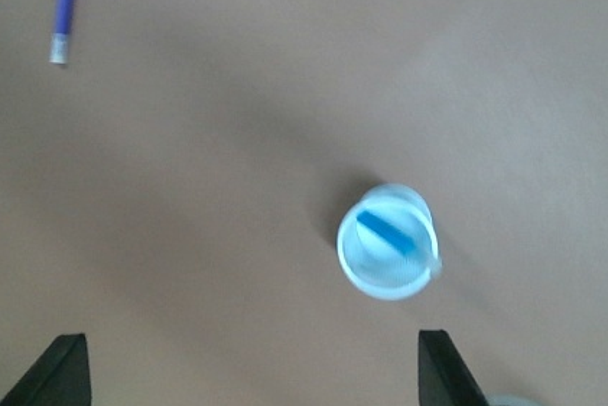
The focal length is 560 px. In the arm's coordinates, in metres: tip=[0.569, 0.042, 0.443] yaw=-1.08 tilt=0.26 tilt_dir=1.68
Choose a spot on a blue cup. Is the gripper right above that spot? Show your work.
Blue cup: at (389, 242)
Where the gripper would land: (376, 182)
Offset right in the picture ≈ 0.014 m
Offset up in the picture ≈ -0.061 m
Picture right, in the arm's axes = (cos(yaw), sin(yaw)) = (cos(-1.08), sin(-1.08)) = (0.471, -0.882)
Picture up, in the arm's axes = (-sin(yaw), cos(yaw)) = (0.882, 0.471)
Move = offset right × picture right + offset up × picture up = 0.014 × (0.471, -0.882) + (-0.061) × (0.882, 0.471) = (-0.047, -0.041) m
Target = tip + move = (0.569, 0.042) + (-0.047, -0.041) = (0.522, 0.001) m
Length of the move = √((-0.047)² + (-0.041)²) = 0.062 m
Lined up (within 0.02 m)? 0.062 ≥ 0.02, so no
